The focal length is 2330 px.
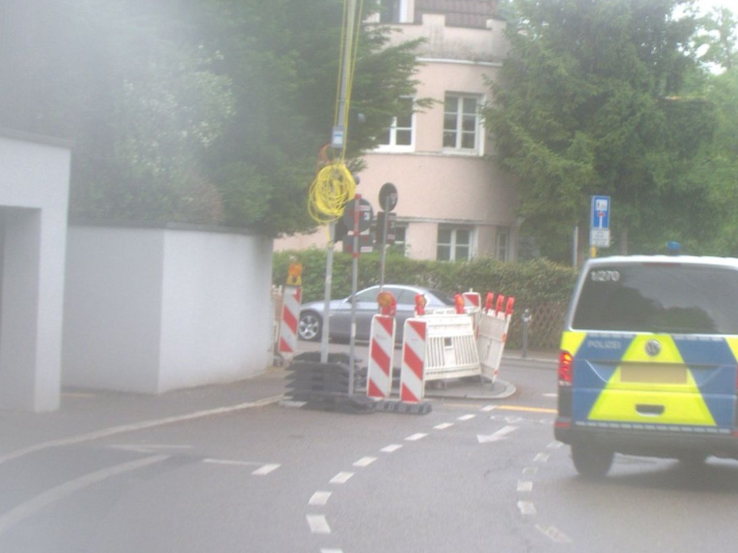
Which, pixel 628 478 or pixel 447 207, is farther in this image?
pixel 447 207

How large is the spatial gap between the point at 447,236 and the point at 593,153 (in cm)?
433

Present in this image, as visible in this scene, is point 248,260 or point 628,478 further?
point 248,260

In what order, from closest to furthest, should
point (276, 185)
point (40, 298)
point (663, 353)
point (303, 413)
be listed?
point (663, 353) → point (40, 298) → point (303, 413) → point (276, 185)

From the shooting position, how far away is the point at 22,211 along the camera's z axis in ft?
78.0

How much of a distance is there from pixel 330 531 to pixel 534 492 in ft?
14.7

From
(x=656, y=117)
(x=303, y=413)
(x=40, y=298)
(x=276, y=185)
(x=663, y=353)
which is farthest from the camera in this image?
(x=656, y=117)

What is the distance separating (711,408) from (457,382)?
46.7ft

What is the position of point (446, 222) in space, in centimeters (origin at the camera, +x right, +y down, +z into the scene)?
(184, -129, 5564)

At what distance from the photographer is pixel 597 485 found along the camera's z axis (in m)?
19.3

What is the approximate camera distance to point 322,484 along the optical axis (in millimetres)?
17834

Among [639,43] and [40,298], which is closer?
[40,298]

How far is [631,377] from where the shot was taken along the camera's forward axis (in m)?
19.2

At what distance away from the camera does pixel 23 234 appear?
23.7 metres

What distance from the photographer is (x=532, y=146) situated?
54987mm

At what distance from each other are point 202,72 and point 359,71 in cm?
321

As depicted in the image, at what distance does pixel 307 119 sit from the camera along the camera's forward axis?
32286 millimetres

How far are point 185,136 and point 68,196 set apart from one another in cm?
489

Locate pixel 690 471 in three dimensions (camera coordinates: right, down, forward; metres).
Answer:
(2.61, 1.57, 18.95)

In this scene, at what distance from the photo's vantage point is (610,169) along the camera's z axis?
176 ft

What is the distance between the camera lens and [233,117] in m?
29.2

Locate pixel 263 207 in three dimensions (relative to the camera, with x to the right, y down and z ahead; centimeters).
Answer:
(-140, -91, 3096)

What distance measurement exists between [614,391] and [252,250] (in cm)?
1273
